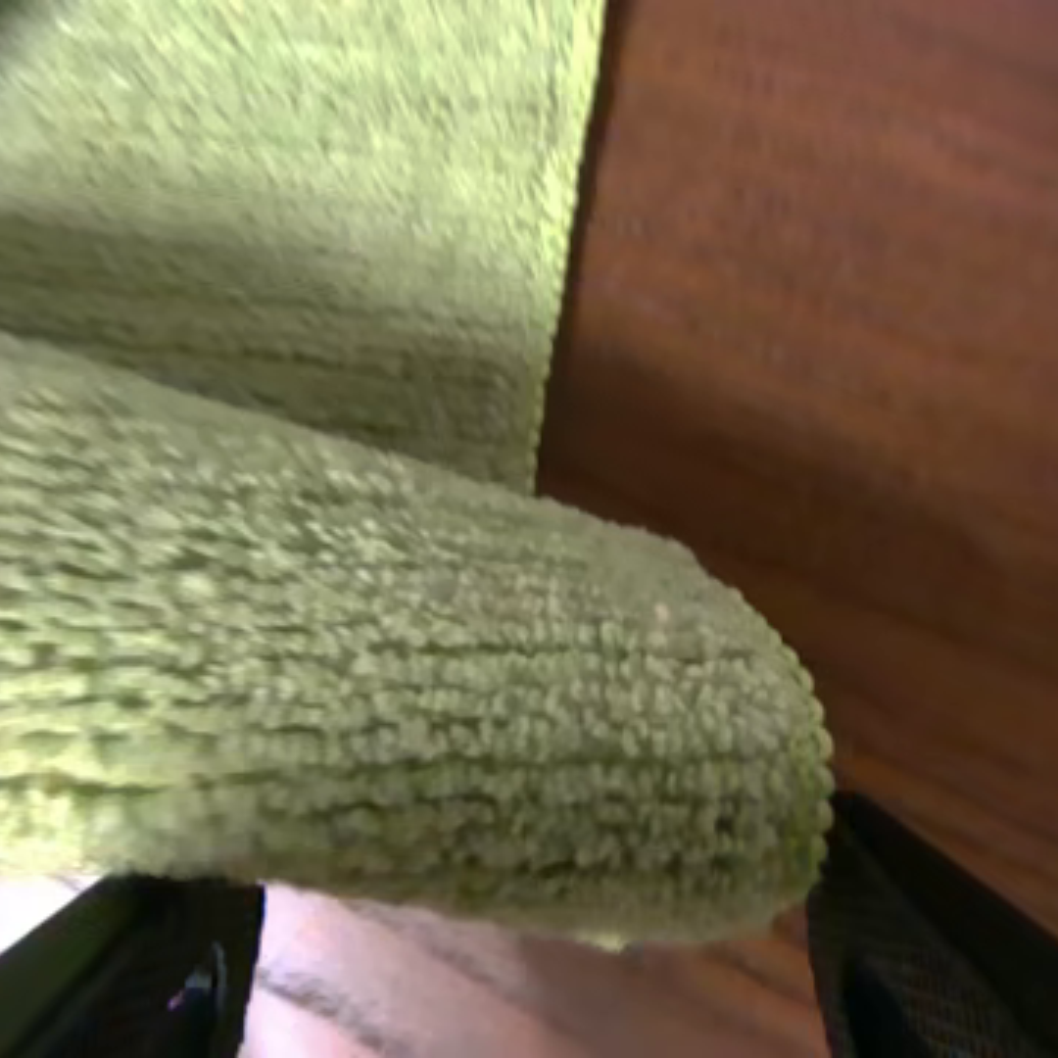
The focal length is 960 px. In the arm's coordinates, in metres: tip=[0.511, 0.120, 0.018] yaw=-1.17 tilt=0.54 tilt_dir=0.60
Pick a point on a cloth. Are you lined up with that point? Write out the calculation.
Cloth: at (51, 618)
Going straight down, the gripper lands at: (515, 875)
Gap right in the image ≈ -0.034 m
Gap up in the image ≈ 0.025 m
Image right, in the arm's axes = (cos(yaw), sin(yaw)) = (cos(-1.17), sin(-1.17)) = (0.390, -0.921)
Image up, in the arm's axes = (-sin(yaw), cos(yaw)) = (0.921, 0.390)
Move = gap right * image right + gap up * image up = -0.034 * (0.390, -0.921) + 0.025 * (0.921, 0.390) = (0.010, 0.041) m
New position = tip + move = (0.511, 0.120) + (0.010, 0.041) = (0.521, 0.161) m
Distance to move = sqrt(0.010^2 + 0.041^2) = 0.042 m
Lined up (within 0.02 m)? 0.042 >= 0.02, so no
